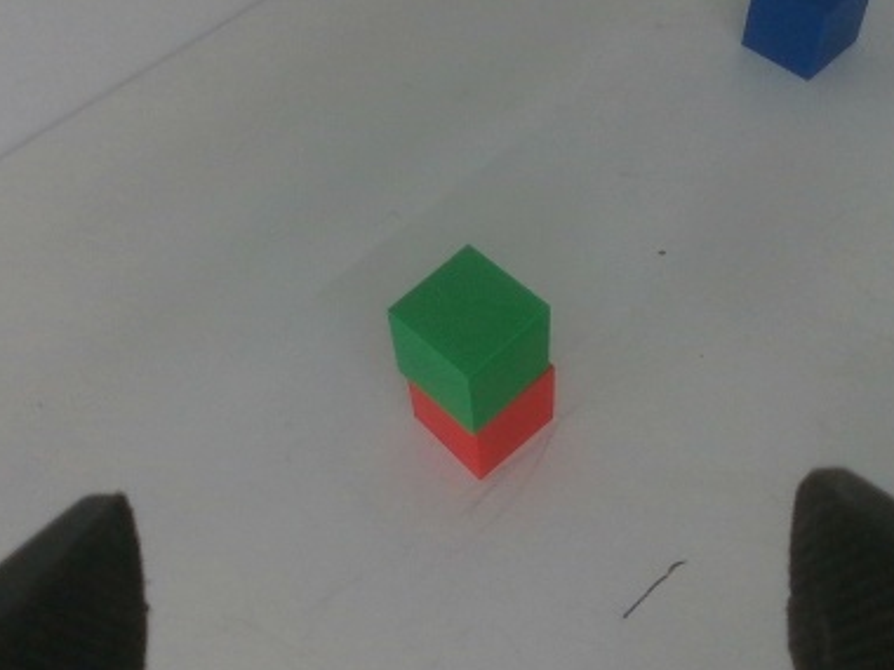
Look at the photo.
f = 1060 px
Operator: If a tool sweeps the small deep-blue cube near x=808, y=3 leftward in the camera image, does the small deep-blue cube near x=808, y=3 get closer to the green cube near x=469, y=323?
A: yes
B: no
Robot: A: yes
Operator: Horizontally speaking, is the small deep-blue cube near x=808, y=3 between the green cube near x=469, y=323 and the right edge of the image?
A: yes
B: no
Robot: A: yes
